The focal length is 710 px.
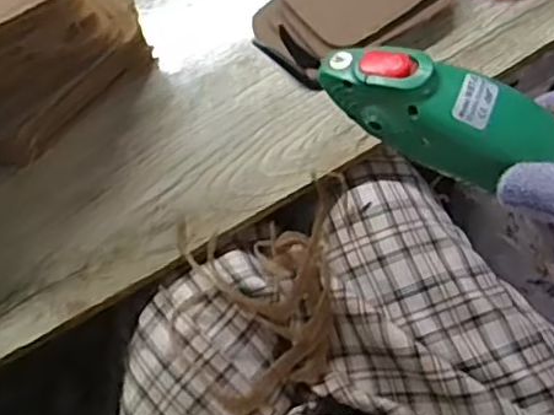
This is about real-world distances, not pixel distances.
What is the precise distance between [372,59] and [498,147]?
6.5 cm

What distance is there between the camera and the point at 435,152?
0.301 metres

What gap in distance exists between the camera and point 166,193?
1.585 feet

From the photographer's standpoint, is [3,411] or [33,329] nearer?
[33,329]

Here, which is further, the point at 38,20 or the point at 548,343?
the point at 548,343

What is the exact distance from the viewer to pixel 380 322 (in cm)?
46.5

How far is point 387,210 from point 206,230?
0.403ft

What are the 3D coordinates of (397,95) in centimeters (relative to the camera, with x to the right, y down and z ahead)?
(5.0, -4.7, 29.3)

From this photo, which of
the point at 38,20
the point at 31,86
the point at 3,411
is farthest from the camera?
the point at 3,411

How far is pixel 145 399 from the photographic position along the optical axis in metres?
0.461

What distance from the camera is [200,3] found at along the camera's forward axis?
531 millimetres

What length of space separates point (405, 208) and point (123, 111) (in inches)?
8.11

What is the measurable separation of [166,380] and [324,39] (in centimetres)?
24.6

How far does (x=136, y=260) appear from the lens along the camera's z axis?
1.547ft

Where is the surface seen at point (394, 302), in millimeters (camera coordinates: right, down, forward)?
(79, 63, 474)

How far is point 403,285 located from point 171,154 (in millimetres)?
180

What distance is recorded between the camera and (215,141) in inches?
19.57

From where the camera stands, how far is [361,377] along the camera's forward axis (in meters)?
0.488

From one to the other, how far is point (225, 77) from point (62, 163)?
123mm

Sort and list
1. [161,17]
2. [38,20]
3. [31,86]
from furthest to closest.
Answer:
[161,17] > [31,86] > [38,20]

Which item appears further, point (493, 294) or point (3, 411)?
point (3, 411)

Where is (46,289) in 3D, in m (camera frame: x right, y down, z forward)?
(-0.142, 0.050, 0.470)

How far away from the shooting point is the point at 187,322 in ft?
1.517
